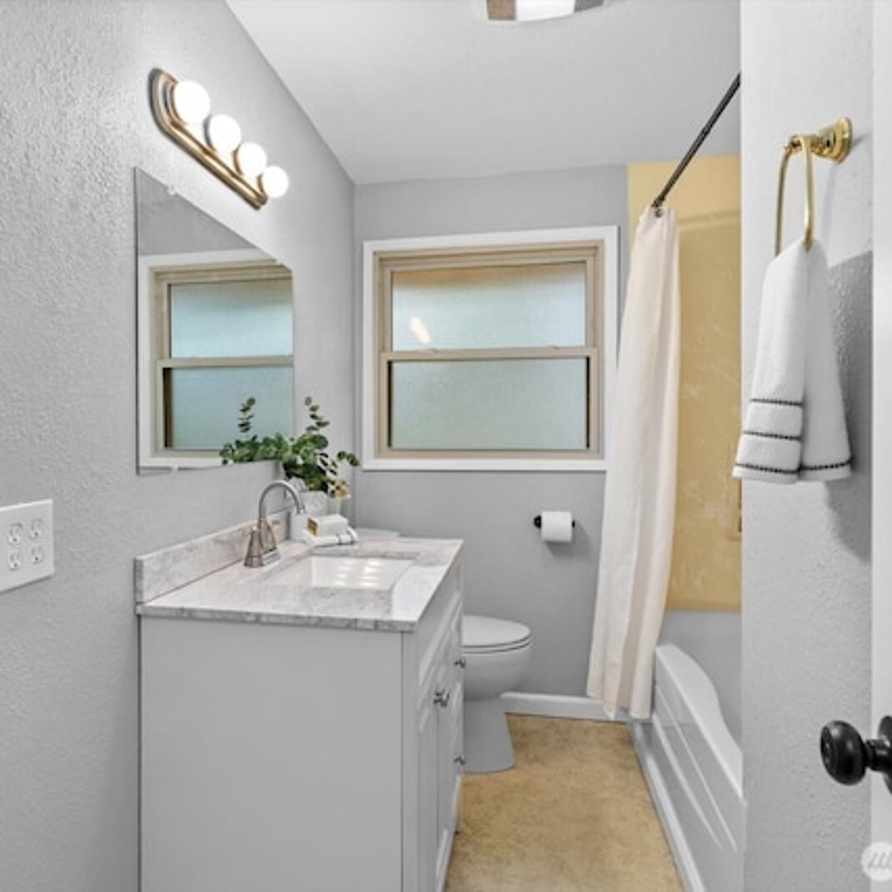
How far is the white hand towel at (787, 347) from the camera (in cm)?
74.4
